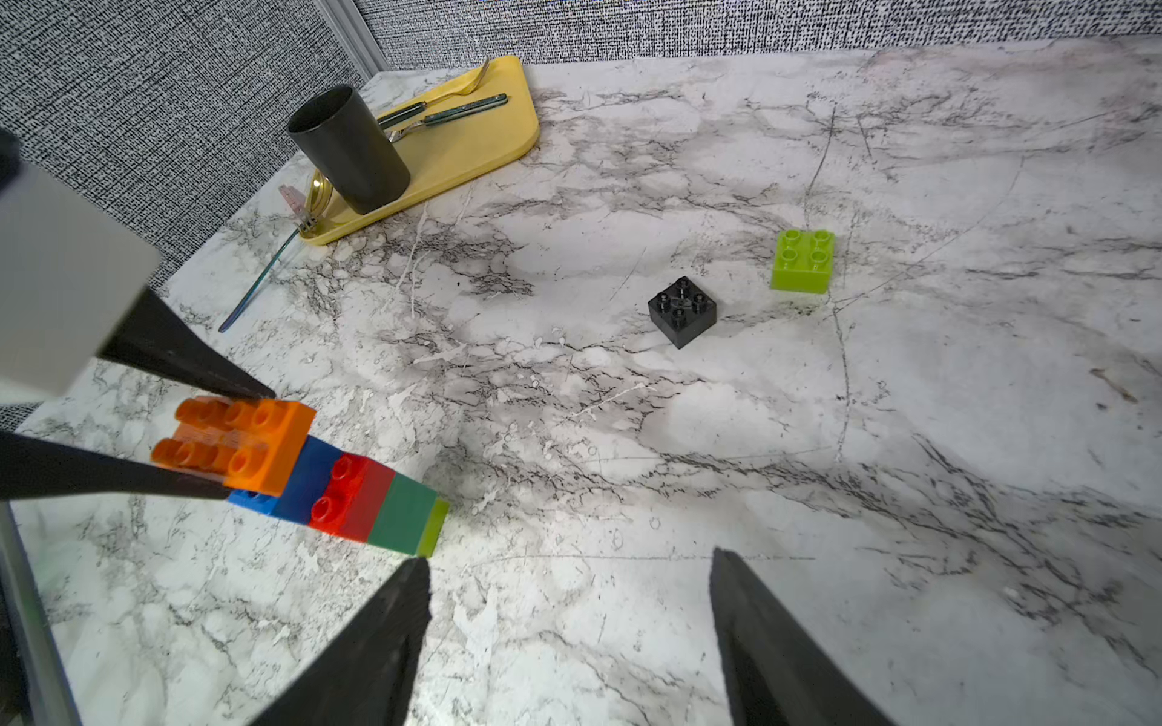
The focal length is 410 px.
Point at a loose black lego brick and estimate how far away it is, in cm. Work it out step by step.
Position in the image: (682, 312)
Edge pixels: (660, 330), (704, 292)
Span in pixels = √((704 − 660)² + (330 − 292)²) = 58 px
Physical span ≈ 3.6 cm
Depth = focal length × physical span ÷ span in pixels = 410 × 3.6 ÷ 58 = 25.4 cm
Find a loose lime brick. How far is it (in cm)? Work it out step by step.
Position in the image: (803, 261)
Edge pixels: (800, 292), (806, 231)
Span in pixels = √((806 − 800)² + (292 − 231)²) = 61 px
Physical span ≈ 3.7 cm
Depth = focal length × physical span ÷ span in pixels = 410 × 3.7 ÷ 61 = 24.9 cm
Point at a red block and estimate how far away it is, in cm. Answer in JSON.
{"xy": [351, 497], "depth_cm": 17.7}
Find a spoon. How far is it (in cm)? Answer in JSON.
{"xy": [258, 283], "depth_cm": 47.1}
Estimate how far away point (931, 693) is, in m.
0.16
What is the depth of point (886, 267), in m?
0.26
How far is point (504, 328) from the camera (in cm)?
32.9
